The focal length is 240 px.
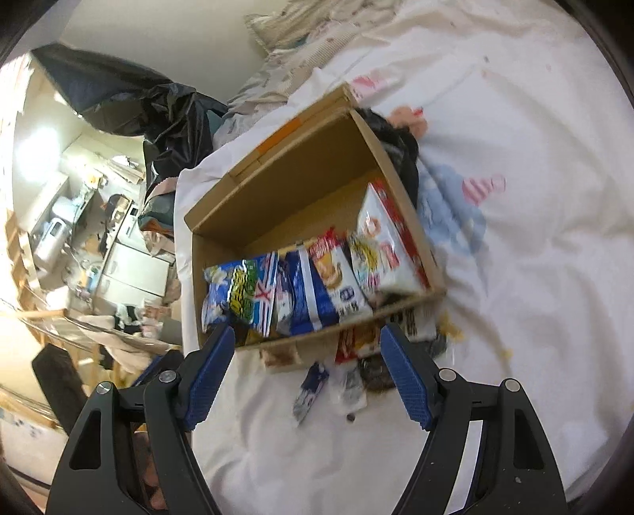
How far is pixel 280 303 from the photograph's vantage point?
0.272 meters

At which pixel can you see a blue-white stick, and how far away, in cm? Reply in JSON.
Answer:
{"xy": [311, 390], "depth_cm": 24.9}

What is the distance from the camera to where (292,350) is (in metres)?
0.296

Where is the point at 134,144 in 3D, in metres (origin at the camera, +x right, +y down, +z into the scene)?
(-2.497, -1.729, 2.555)

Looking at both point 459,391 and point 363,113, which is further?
point 363,113

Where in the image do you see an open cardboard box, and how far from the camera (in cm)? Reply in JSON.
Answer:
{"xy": [300, 174], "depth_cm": 27.4}

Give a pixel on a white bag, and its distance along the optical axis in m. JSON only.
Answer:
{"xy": [386, 246], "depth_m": 0.185}

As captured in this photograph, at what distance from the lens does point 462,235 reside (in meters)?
0.208

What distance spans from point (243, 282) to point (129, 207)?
3.050 meters

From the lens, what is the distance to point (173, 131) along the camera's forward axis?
0.694 m

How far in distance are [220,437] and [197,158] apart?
766mm

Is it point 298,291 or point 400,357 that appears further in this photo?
point 298,291

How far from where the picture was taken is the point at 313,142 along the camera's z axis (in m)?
0.229

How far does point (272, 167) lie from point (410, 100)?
26.0 cm

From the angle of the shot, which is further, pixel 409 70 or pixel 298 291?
pixel 409 70

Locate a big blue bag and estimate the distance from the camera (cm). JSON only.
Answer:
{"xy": [241, 288], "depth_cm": 27.6}

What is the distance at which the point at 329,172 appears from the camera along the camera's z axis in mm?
278

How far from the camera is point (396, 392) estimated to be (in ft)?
0.639

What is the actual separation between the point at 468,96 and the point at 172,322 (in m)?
1.964

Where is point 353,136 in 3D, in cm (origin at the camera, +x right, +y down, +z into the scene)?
(4.8, -13.3, 22.8)

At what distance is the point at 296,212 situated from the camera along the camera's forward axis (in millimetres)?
346
